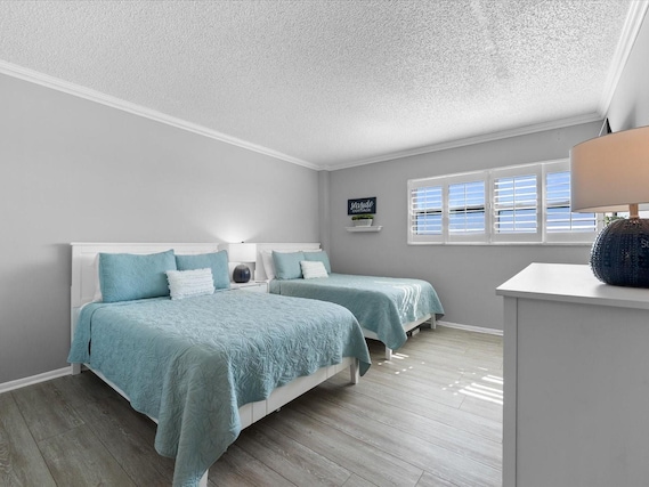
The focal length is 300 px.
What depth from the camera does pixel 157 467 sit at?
154 centimetres

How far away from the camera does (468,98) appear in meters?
2.96

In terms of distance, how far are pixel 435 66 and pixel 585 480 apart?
102 inches

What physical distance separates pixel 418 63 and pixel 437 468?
105 inches

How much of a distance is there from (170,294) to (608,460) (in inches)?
116

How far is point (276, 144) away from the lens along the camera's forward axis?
429cm

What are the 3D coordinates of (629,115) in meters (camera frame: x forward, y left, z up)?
(2.16, -2.12, 0.89)

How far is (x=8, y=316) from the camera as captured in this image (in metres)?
2.36

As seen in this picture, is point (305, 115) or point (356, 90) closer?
point (356, 90)

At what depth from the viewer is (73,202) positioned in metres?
2.71

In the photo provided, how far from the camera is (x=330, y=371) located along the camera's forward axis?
2.25 m

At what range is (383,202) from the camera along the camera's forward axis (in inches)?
192

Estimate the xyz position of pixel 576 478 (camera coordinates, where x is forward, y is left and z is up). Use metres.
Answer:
(0.81, -0.66, -0.62)

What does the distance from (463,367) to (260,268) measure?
279 cm

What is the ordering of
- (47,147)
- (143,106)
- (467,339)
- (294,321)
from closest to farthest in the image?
1. (294,321)
2. (47,147)
3. (143,106)
4. (467,339)

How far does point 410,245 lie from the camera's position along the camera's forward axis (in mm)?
4586

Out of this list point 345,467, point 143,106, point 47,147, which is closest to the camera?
point 345,467

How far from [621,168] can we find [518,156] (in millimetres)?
3313

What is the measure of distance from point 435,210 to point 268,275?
257 centimetres

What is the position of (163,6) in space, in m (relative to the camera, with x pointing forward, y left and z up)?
(1.80, 0.96, 1.41)

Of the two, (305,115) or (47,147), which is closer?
(47,147)

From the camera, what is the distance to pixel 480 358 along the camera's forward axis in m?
3.06
